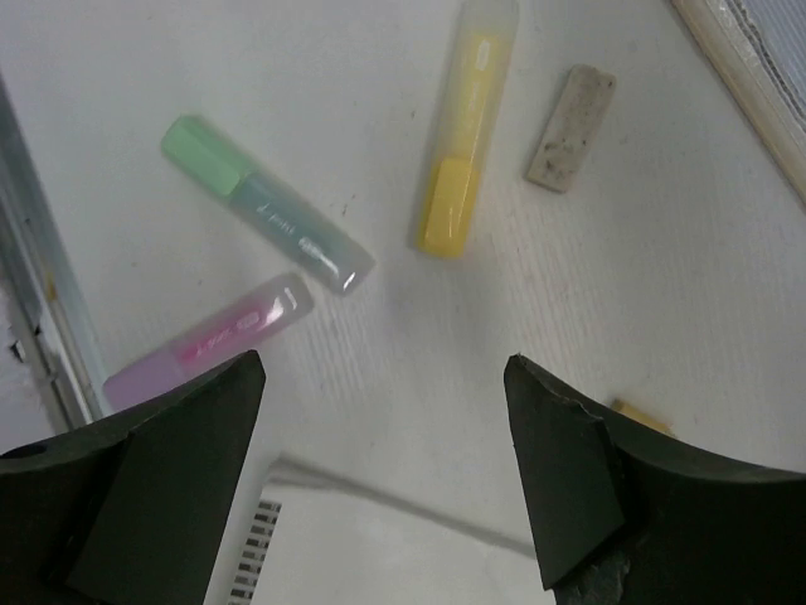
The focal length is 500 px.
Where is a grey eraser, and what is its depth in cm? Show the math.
Location: (571, 111)
Edge pixels: (545, 187), (597, 69)
Size in pixels = sqrt((597 - 545)^2 + (187 - 69)^2) = 129 px
True size: about 5.4 cm
Depth = focal length * true size / size in pixels = 500 * 5.4 / 129 = 20.9 cm
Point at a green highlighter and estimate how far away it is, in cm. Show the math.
Location: (271, 208)
Edge pixels: (171, 126), (361, 280)
Size in pixels = sqrt((361 - 171)^2 + (280 - 126)^2) = 245 px
True size: about 11.5 cm
Depth = focal length * true size / size in pixels = 500 * 11.5 / 245 = 23.5 cm
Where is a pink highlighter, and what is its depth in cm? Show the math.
Location: (208, 347)
Edge pixels: (112, 404), (305, 287)
Size in pixels = sqrt((305 - 112)^2 + (404 - 287)^2) = 226 px
True size: about 11.9 cm
Depth = focal length * true size / size in pixels = 500 * 11.9 / 226 = 26.3 cm
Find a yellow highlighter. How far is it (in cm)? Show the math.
Location: (461, 134)
Edge pixels: (439, 120), (492, 131)
Size in pixels = sqrt((492 - 439)^2 + (131 - 120)^2) = 54 px
True size: about 2.6 cm
Depth = focal length * true size / size in pixels = 500 * 2.6 / 54 = 24.1 cm
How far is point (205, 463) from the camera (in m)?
0.106
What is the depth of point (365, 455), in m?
0.266
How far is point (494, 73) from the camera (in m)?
0.220
